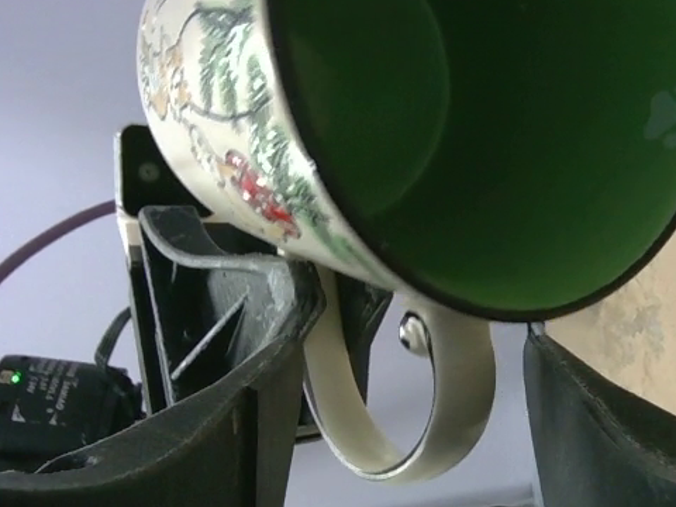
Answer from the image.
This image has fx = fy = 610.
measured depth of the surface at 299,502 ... 30.6 in
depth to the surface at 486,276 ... 4.7 in
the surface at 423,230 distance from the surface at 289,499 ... 27.7 in
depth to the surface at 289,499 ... 30.5 in
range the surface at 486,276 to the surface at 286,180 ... 1.8 in
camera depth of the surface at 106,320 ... 26.9 in
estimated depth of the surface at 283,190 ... 4.0 in
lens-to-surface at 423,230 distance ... 6.0 in
